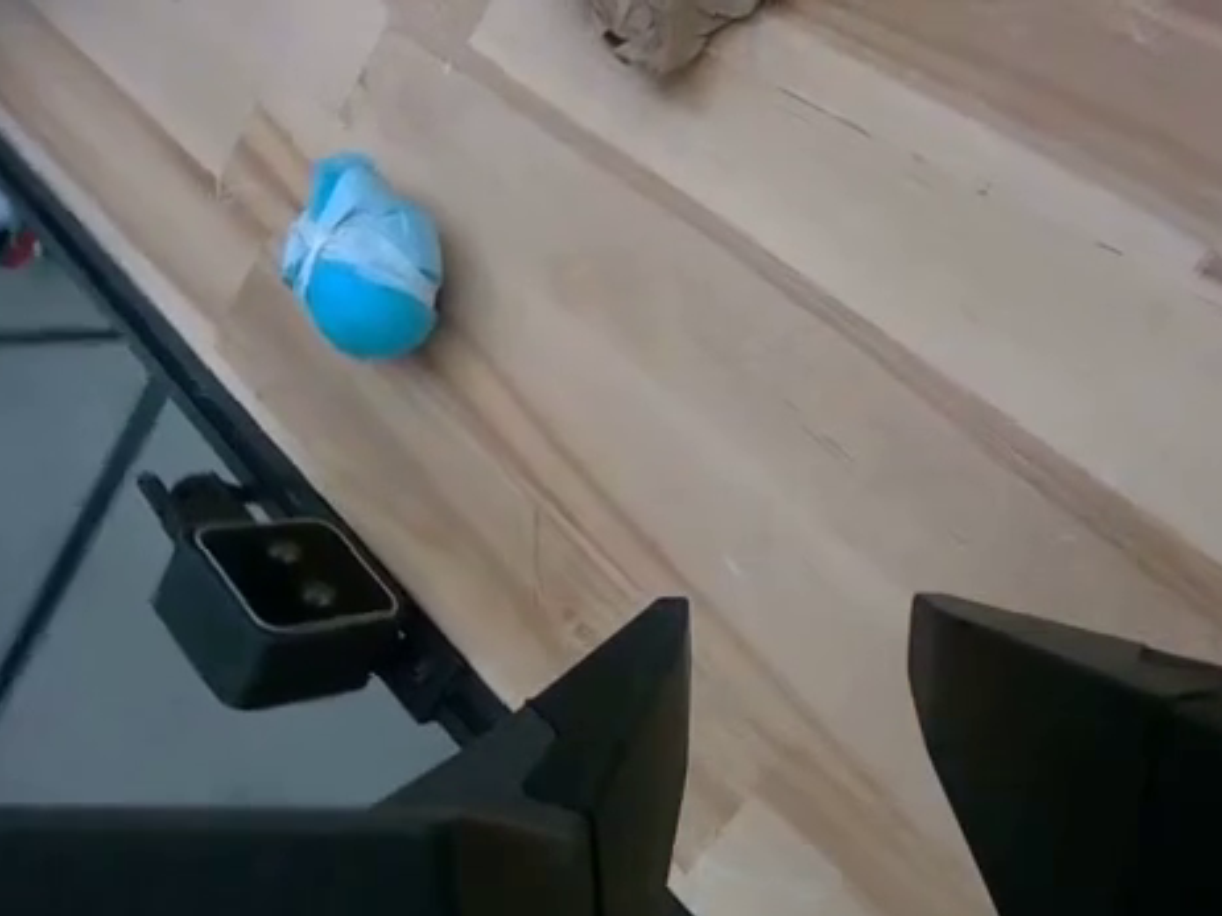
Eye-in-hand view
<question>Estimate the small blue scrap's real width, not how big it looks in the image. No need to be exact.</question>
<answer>5 cm.</answer>
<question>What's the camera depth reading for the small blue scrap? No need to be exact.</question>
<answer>23 cm.</answer>
